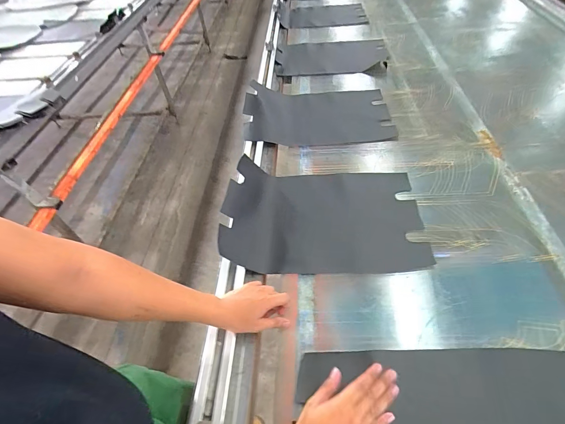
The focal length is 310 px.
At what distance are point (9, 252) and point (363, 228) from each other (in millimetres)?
618

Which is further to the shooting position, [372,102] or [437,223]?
[372,102]

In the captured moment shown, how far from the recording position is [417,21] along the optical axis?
1.451 metres

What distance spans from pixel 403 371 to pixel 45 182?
211.4 centimetres

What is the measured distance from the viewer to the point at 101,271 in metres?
0.390

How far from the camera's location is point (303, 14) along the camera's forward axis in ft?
5.853

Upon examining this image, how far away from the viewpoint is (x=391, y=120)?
38.14 inches

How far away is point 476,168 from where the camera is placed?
79.9cm

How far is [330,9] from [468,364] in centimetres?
180.4

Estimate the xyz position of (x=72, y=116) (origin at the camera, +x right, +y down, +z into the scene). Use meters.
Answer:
(-1.398, -0.639, 2.226)

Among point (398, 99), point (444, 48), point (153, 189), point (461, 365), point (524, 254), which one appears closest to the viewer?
point (461, 365)

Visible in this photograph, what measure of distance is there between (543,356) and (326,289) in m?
0.388

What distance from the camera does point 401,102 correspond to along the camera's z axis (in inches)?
40.04

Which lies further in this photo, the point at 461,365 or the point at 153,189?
the point at 153,189

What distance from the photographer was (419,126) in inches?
37.01

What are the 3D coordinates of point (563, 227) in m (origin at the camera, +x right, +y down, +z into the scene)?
(0.632, 0.034, 0.661)

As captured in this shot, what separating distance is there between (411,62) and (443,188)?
2.376 ft

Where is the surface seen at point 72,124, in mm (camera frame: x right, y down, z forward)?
(-1414, -588, 2246)

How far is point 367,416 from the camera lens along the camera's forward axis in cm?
42.3

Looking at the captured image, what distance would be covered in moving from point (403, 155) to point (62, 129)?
7.639ft

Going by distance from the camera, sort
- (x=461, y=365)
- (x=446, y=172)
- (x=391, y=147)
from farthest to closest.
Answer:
(x=391, y=147) → (x=446, y=172) → (x=461, y=365)

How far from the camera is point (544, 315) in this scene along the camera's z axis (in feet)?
1.777

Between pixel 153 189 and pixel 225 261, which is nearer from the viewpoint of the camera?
pixel 225 261
